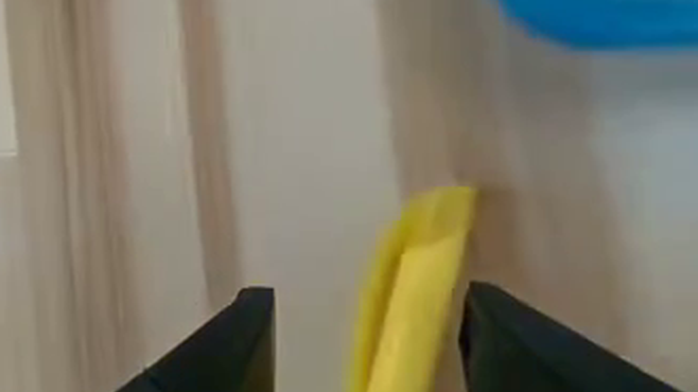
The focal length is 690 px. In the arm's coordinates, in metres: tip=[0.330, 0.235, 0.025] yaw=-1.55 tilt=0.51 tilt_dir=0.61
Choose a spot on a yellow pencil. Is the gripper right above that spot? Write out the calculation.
Yellow pencil: at (395, 352)
Spot straight below the gripper: (388, 307)
Error right in the image ≈ 0.001 m
Error up in the image ≈ -0.008 m
Image right, in the arm's axes = (cos(yaw), sin(yaw)) = (cos(-1.55), sin(-1.55)) = (0.021, -1.000)
Image up, in the arm's axes = (-sin(yaw), cos(yaw)) = (1.000, 0.021)
Move = error right × image right + error up × image up = 0.001 × (0.021, -1.000) + (-0.008) × (1.000, 0.021) = (-0.008, -0.001) m
Target = tip + move = (0.330, 0.235) + (-0.008, -0.001) = (0.322, 0.234) m
Length of the move = √((-0.008)² + (-0.001)²) = 0.008 m
Lined up (within 0.02 m)? 0.008 < 0.02, so yes
